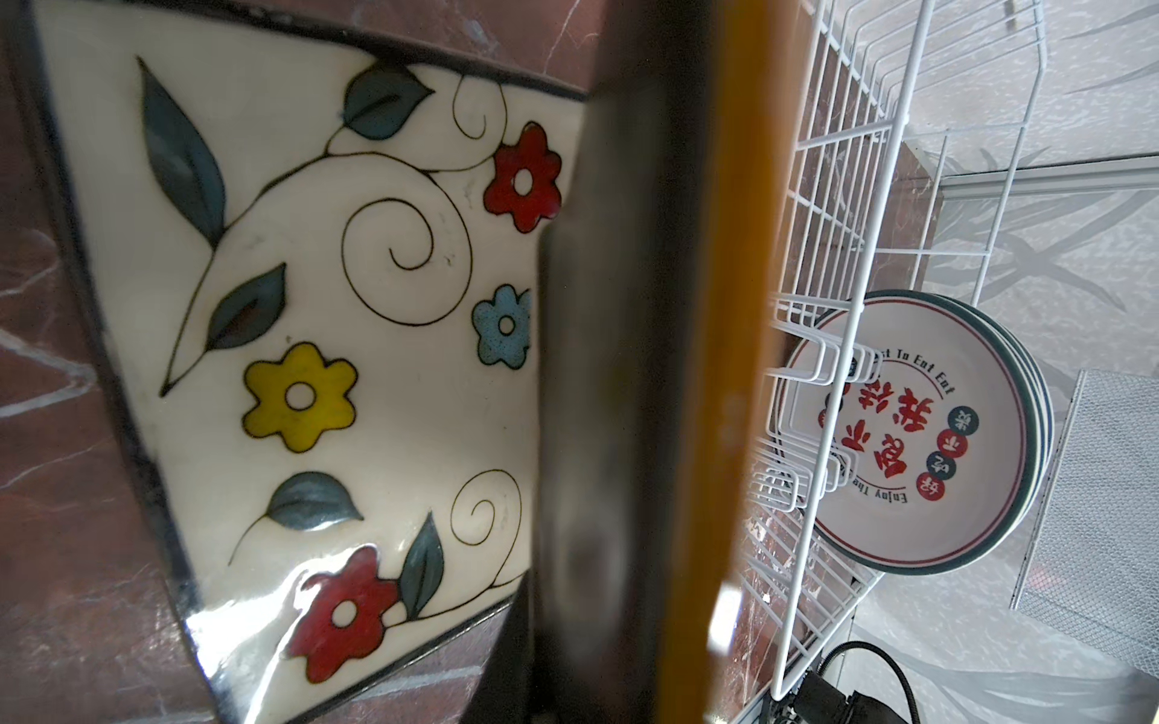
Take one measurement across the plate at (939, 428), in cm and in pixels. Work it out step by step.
True span ~ 17.1 cm
Opposite edges: (911, 573), (966, 314)
Apparent span = sqrt((966 - 911)**2 + (573 - 314)**2) = 265 px
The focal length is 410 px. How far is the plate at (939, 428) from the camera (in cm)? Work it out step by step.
Depth = focal length * true span / apparent span = 410 * 17.1 / 265 = 26.5 cm
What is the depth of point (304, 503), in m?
0.140
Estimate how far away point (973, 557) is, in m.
0.254
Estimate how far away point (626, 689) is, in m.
0.062
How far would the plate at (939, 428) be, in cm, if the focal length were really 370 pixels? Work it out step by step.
Depth = focal length * true span / apparent span = 370 * 17.1 / 265 = 23.9 cm
